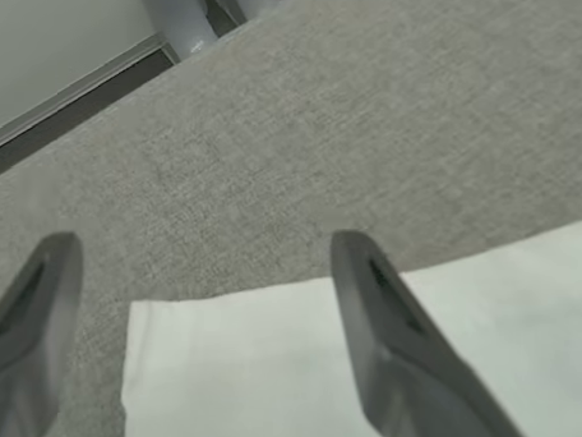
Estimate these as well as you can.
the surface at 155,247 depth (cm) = 16.5
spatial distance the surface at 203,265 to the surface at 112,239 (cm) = 2.8
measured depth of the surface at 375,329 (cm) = 8.4
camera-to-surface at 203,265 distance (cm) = 16.0
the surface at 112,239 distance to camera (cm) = 16.8
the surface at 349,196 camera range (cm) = 16.4
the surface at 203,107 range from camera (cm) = 18.6
